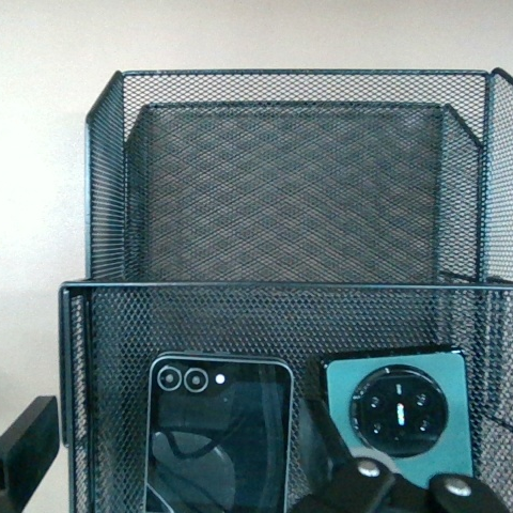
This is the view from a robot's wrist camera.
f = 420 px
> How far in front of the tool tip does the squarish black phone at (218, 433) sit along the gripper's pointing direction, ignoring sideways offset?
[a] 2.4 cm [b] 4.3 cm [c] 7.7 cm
b
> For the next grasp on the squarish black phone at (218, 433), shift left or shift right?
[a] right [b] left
a
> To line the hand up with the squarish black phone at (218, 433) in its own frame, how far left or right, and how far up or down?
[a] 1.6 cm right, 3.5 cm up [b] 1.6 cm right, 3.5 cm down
b
